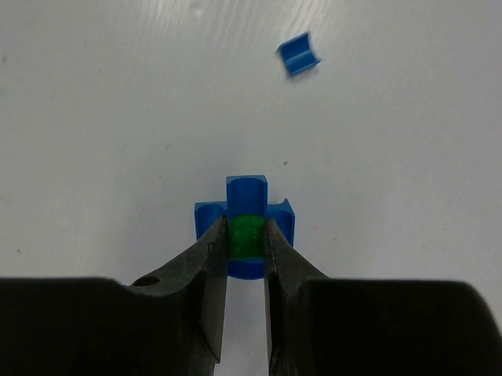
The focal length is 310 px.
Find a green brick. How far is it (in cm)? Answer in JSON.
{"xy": [246, 227], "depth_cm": 12.7}
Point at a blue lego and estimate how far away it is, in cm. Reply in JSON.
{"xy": [299, 58], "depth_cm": 15.6}
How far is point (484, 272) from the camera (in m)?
0.197
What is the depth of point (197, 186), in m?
0.175
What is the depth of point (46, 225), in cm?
17.8
